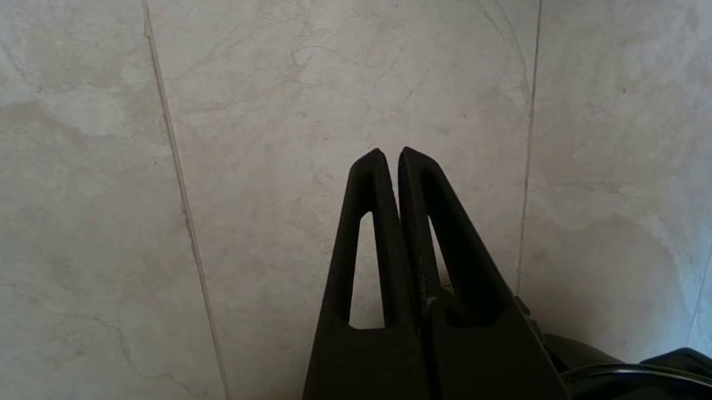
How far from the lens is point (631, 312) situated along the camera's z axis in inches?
25.49

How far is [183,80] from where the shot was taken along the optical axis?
35.6 centimetres

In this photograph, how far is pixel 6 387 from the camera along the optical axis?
395mm

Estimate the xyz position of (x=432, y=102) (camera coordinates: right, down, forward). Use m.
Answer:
(0.061, -0.079, 0.433)

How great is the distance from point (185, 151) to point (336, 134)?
11.3 centimetres

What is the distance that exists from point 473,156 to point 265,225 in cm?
18.8

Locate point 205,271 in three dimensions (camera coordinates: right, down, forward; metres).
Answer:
(-0.119, 0.055, 0.418)

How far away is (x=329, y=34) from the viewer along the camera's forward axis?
14.98 inches

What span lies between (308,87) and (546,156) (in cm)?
24.2

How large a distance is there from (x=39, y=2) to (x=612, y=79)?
0.460 meters

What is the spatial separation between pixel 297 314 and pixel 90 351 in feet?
0.537

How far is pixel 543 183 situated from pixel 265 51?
0.295 m

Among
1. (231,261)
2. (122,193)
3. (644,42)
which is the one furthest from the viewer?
(644,42)

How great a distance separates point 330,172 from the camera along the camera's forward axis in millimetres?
423

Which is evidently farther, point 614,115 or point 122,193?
point 614,115

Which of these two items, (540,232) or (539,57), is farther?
(540,232)

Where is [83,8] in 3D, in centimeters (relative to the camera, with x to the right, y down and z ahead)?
(-16.5, -11.6, 31.8)

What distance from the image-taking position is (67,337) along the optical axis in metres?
0.397

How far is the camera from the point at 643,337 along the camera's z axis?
676 millimetres

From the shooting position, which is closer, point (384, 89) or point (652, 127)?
point (384, 89)

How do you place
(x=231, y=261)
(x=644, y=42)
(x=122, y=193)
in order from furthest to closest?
(x=644, y=42) → (x=231, y=261) → (x=122, y=193)

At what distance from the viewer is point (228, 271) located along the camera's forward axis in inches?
16.73

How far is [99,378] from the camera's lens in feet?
1.379
